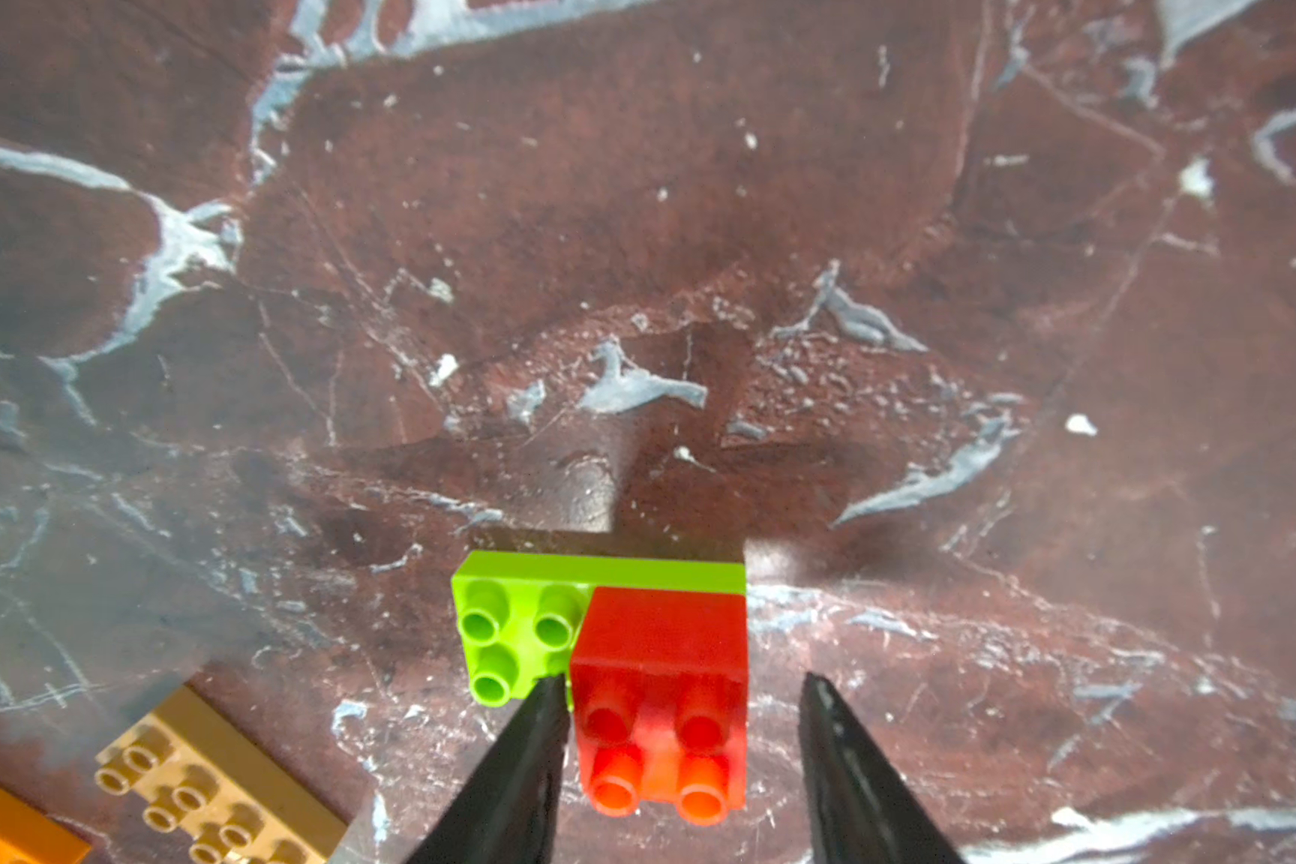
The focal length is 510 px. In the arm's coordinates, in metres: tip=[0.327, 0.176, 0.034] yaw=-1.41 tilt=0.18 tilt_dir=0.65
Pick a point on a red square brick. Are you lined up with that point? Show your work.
Red square brick: at (663, 703)
Going straight down, the gripper lands at: (683, 702)
Offset right in the picture ≈ -0.003 m
Offset up in the picture ≈ 0.005 m
Picture right, in the arm's axes = (cos(yaw), sin(yaw)) = (cos(-1.41), sin(-1.41)) = (0.160, -0.987)
Picture up, in the arm's axes = (-sin(yaw), cos(yaw)) = (0.987, 0.160)
Move = offset right * picture right + offset up * picture up = -0.003 * (0.160, -0.987) + 0.005 * (0.987, 0.160) = (0.004, 0.004) m
Target = tip + move = (0.327, 0.176) + (0.004, 0.004) = (0.331, 0.180) m
Length of the move = sqrt(0.004^2 + 0.004^2) = 0.006 m
Lined up (within 0.02 m)? 0.006 < 0.02, so yes
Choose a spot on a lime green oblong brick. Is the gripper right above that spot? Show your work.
Lime green oblong brick: at (518, 619)
Going straight down, the gripper lands at: (683, 702)
Offset right in the picture ≈ -0.035 m
Offset up in the picture ≈ 0.007 m
Picture right, in the arm's axes = (cos(yaw), sin(yaw)) = (cos(-1.41), sin(-1.41)) = (0.160, -0.987)
Picture up, in the arm's axes = (-sin(yaw), cos(yaw)) = (0.987, 0.160)
Move = offset right * picture right + offset up * picture up = -0.035 * (0.160, -0.987) + 0.007 * (0.987, 0.160) = (0.001, 0.036) m
Target = tip + move = (0.327, 0.176) + (0.001, 0.036) = (0.328, 0.212) m
Length of the move = sqrt(0.001^2 + 0.036^2) = 0.036 m
Lined up (within 0.02 m)? 0.036 >= 0.02, so no
